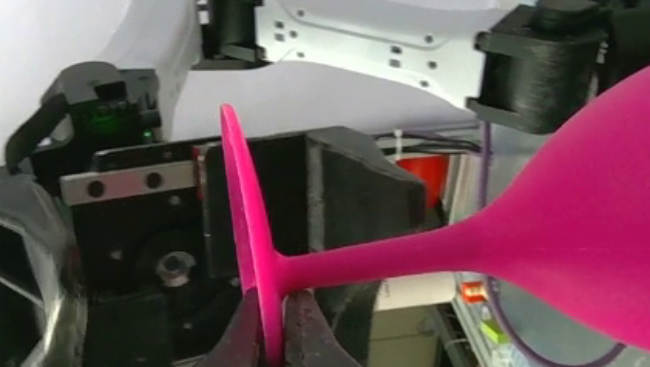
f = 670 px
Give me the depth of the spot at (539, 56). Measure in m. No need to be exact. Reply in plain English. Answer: In camera coordinates, the spot at (539, 56) has a depth of 0.45m.
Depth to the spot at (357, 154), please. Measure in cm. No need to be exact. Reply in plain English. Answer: In camera coordinates, the spot at (357, 154) has a depth of 20cm.
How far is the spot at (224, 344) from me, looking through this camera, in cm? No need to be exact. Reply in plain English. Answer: The camera is separated from the spot at (224, 344) by 11cm.
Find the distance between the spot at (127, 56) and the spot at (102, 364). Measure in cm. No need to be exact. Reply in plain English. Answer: Going straight from the spot at (127, 56) to the spot at (102, 364) covers 26cm.
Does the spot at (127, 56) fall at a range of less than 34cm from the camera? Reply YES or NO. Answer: NO
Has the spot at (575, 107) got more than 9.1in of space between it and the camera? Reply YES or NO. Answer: YES
